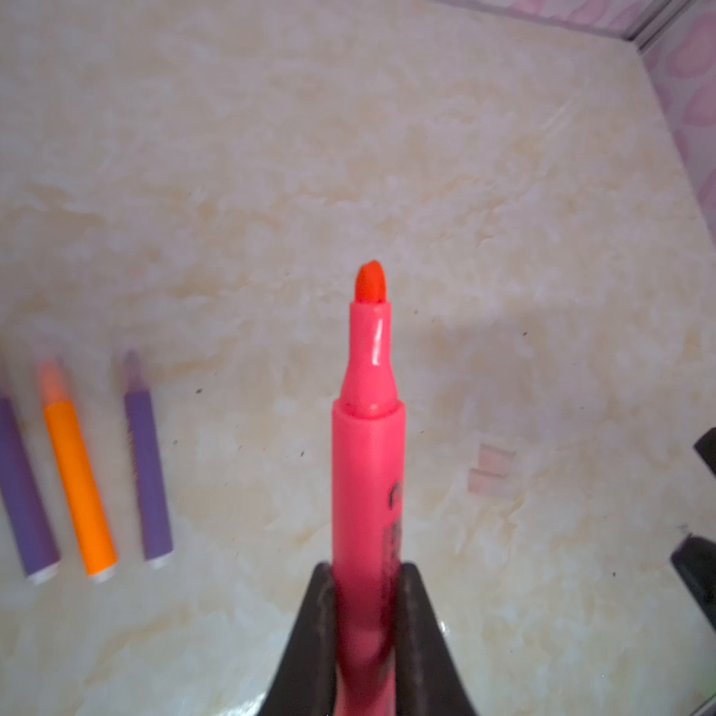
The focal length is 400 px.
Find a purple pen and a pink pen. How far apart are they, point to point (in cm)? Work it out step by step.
Purple pen: at (136, 398), depth ~ 24.7 cm
Pink pen: at (367, 409), depth ~ 7.6 cm
Gap in the image plane ~ 14.1 cm
Depth gap = 24.7 - 7.6 = 17.1 cm
Distance = sqrt(gap in the image plane**2 + depth gap**2) = sqrt(14.1**2 + 17.1**2) = 22.2 cm
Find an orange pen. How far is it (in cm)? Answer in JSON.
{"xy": [93, 533], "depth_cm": 22.3}
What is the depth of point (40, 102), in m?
0.281
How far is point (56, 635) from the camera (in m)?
0.218
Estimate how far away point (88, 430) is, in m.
0.244
